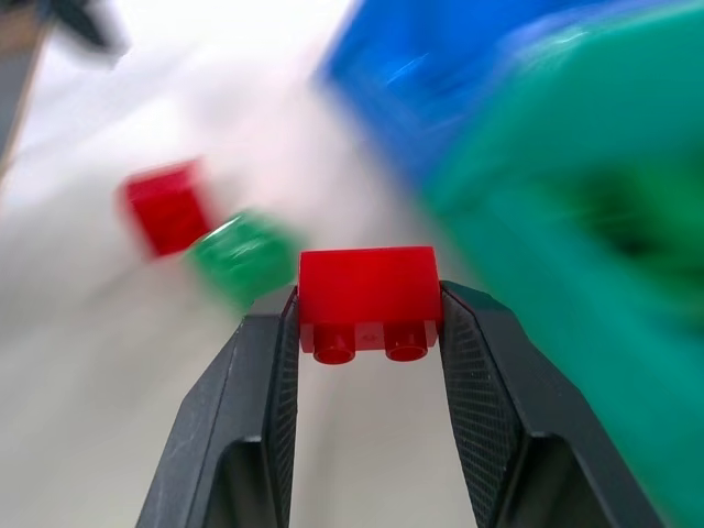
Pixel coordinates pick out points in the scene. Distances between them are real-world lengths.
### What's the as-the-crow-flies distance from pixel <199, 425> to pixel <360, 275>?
4.7 cm.

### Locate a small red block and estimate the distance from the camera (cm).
<367, 299>, 9.4 cm

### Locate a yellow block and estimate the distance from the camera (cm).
I don't see a yellow block.

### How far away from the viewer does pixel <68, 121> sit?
30.3 cm.

